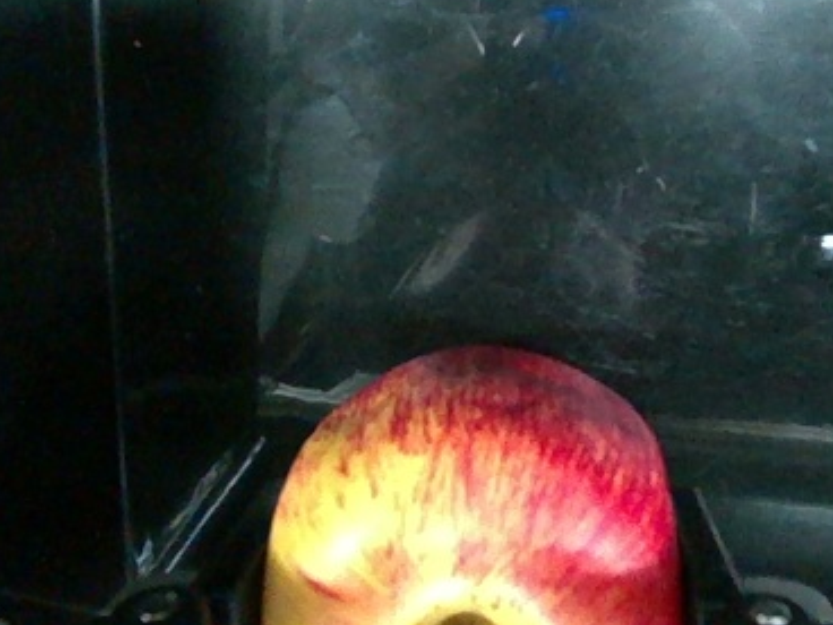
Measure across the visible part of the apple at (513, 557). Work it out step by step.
Physical size ~ 6.0 cm
Edges: (268, 557), (677, 557)
Size in the image = 677 - 268 = 409 px
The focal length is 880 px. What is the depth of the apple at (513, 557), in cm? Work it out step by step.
Depth = focal length * physical size / size in the image = 880 * 6.0 / 409 = 12.9 cm
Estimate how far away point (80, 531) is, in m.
0.185
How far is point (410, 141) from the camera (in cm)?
17.6
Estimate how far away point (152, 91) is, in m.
0.176
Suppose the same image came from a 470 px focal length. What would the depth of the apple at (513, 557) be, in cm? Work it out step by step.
Depth = focal length * physical size / size in the image = 470 * 6.0 / 409 = 6.9 cm
